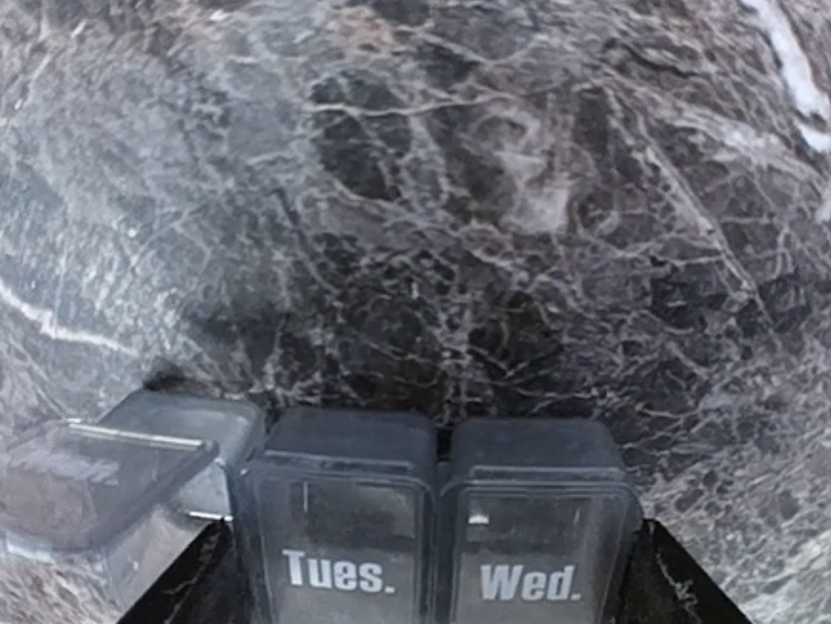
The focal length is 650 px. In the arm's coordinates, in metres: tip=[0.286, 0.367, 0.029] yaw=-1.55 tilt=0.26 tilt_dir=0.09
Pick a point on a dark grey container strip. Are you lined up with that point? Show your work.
Dark grey container strip: pixel (428, 541)
Spot straight below the gripper: (431, 558)
Gap right in the picture ≈ -0.001 m
Gap up in the picture ≈ 0.010 m
Picture right, in the arm's axes = (cos(yaw), sin(yaw)) = (cos(-1.55), sin(-1.55)) = (0.021, -1.000)
Picture up, in the arm's axes = (-sin(yaw), cos(yaw)) = (1.000, 0.021)
Move = gap right × picture right + gap up × picture up = -0.001 × (0.021, -1.000) + 0.010 × (1.000, 0.021) = (0.010, 0.001) m
New position = tip + move = (0.286, 0.367) + (0.010, 0.001) = (0.296, 0.368) m
Distance to move = √(0.010² + 0.001²) = 0.010 m
Lined up (within 0.02 m)? 0.010 < 0.02, so yes
